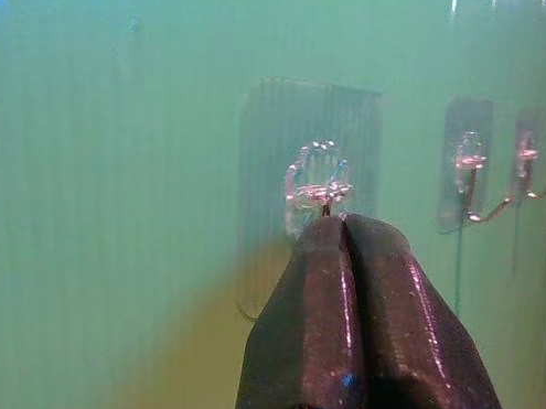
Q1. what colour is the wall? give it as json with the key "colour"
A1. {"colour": "green"}

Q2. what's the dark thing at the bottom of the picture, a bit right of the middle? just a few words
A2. the closed gripper jaws

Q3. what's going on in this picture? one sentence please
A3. a dark two-fingered gripper is held up to a clear adhesive hook on a green wall, with a couple more clear hooks off to the right.

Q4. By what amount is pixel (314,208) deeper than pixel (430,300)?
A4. 6.2 centimetres

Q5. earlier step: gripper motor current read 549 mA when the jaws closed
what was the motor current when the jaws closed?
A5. the motor current was 549 mA when the jaws closed.

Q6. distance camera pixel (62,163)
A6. 8.4 centimetres

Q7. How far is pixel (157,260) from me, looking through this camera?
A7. 10.0 centimetres

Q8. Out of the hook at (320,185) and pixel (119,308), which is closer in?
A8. Pixel (119,308)

